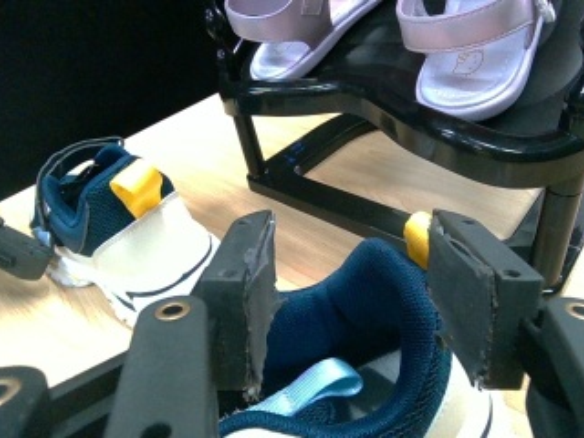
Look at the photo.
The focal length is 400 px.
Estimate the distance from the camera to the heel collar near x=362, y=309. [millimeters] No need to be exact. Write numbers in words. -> one hundred fifty-one millimetres
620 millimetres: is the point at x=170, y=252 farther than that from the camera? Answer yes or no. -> no
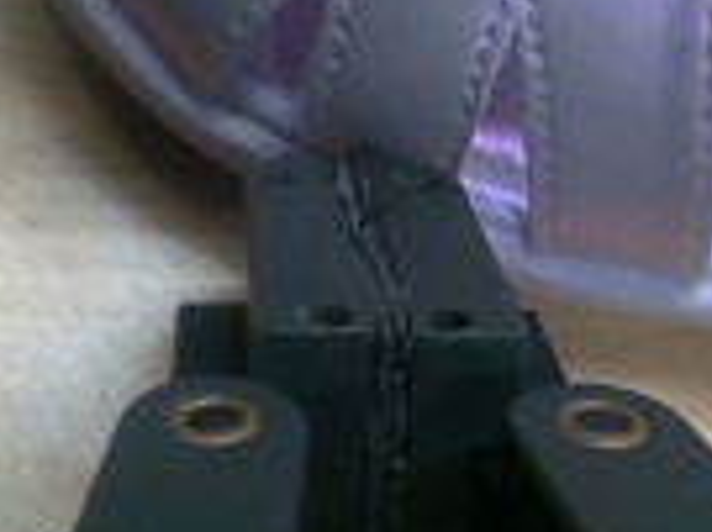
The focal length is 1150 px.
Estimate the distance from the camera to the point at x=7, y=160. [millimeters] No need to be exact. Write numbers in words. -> one hundred thirteen millimetres
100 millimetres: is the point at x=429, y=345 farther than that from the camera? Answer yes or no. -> no
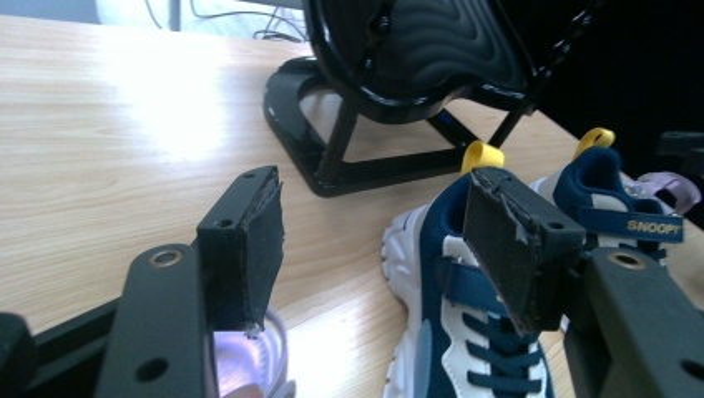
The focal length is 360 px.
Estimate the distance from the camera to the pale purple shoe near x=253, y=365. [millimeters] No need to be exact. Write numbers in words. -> one hundred ninety-nine millimetres
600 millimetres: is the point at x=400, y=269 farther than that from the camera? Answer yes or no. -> no
